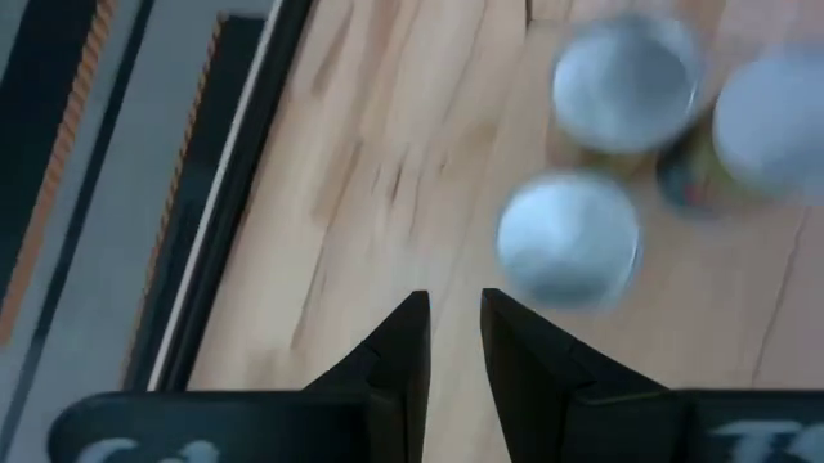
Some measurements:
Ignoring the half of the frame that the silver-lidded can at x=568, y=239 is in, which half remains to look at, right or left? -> left
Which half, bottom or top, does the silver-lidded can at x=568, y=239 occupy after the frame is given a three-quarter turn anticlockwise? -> bottom
